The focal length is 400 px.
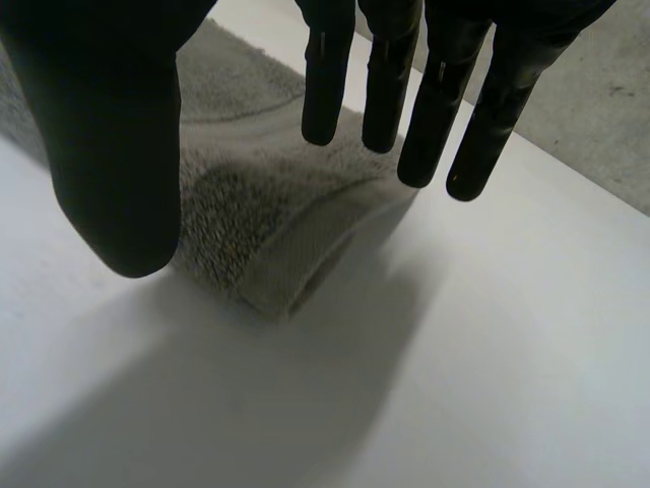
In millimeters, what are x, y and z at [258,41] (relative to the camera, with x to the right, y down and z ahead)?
(-78, -247, 494)

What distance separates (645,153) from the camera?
53.0cm

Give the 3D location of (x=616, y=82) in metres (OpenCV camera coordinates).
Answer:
(0.384, -0.205, 0.515)

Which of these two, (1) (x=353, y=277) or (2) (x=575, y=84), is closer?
(1) (x=353, y=277)

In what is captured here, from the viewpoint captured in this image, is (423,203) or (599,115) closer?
(423,203)

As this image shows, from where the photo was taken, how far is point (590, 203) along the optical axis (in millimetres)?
495

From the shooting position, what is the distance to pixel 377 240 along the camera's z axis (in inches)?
12.26

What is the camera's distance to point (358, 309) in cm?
26.4

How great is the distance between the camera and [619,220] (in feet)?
1.623

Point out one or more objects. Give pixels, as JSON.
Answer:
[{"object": "towel", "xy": [253, 224]}]

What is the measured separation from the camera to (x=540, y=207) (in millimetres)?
439

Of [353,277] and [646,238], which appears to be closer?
[353,277]

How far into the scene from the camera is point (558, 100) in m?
0.554

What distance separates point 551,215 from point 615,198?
0.176m

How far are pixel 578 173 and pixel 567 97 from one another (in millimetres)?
110

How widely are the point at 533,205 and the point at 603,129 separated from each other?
0.218 m

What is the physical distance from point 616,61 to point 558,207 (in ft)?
0.740

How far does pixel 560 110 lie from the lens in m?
0.557
